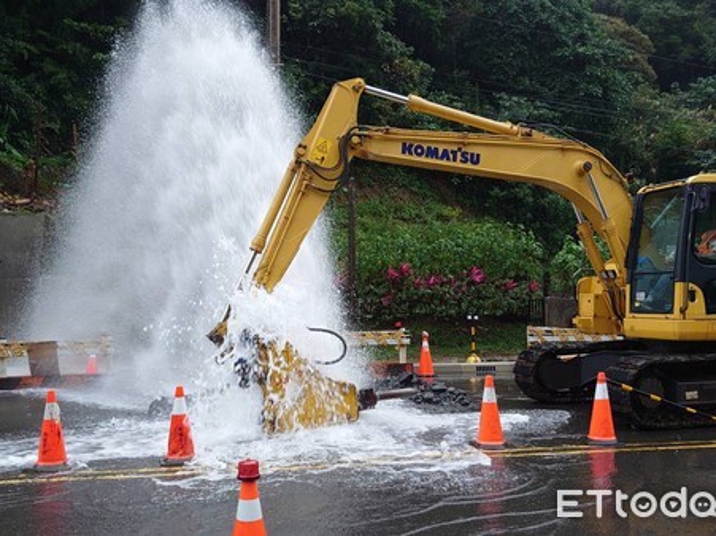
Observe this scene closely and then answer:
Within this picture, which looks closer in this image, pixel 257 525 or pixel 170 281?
pixel 257 525

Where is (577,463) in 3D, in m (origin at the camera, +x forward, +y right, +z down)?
(7.31, 2.03, 1.82)

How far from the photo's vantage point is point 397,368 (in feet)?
44.9

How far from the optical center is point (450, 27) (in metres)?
31.9

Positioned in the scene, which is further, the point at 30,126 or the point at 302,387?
the point at 30,126

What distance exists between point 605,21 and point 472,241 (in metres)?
28.9

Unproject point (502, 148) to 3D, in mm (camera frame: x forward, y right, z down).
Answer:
(9459, 1731, -1436)

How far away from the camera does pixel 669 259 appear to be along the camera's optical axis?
9.38 meters

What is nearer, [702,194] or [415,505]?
[415,505]

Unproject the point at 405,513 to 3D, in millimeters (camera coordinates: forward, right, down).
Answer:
(5831, 352, 1808)

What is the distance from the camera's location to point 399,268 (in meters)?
18.5

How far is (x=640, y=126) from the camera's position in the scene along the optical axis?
106 ft

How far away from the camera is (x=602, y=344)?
10763 millimetres

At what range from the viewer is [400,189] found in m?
28.8

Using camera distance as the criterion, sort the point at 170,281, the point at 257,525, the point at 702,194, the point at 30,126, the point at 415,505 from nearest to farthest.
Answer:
the point at 257,525 → the point at 415,505 → the point at 702,194 → the point at 170,281 → the point at 30,126

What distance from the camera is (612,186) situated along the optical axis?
33.2ft

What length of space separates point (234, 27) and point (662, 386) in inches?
363

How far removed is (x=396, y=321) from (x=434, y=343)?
1065 millimetres

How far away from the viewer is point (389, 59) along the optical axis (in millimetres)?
27580

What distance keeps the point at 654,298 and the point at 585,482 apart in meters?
3.55

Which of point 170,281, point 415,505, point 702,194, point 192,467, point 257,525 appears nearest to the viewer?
point 257,525

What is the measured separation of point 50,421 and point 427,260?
12843 millimetres

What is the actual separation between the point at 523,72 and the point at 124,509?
2785 cm
